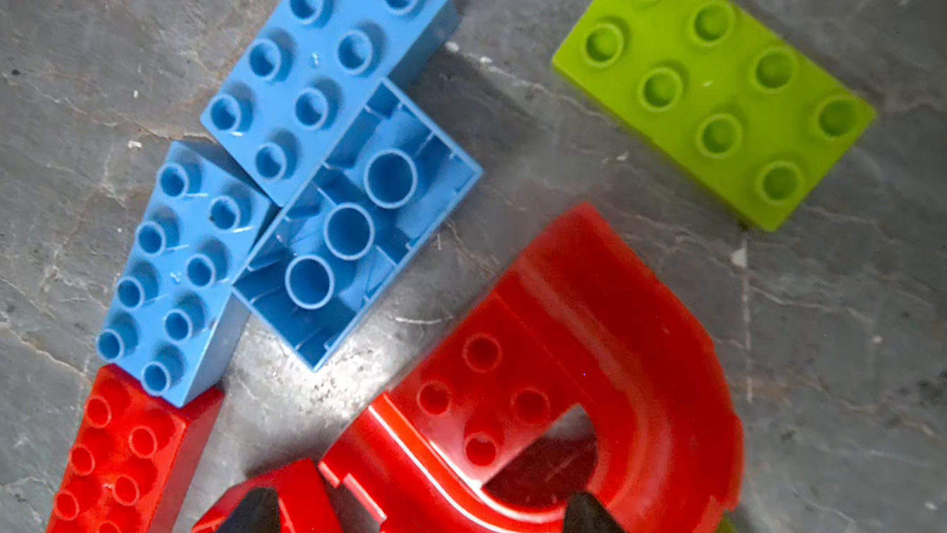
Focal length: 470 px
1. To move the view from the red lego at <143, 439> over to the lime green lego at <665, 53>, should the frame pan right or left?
right
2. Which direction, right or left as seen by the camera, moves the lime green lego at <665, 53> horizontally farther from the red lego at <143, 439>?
right
